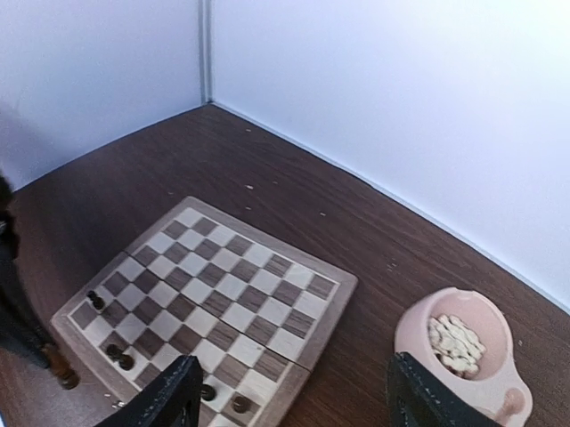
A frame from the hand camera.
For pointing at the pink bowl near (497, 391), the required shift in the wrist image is down.
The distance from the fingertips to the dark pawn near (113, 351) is 25.7 cm.
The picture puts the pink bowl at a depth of 23.9 cm.
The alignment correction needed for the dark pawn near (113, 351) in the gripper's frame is 18.2 cm left and 14.5 cm down.
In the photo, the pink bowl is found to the right of the gripper.
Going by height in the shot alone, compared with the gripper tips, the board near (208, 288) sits higher.
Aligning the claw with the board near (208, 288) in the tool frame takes 10.0 cm left and 13.8 cm down.
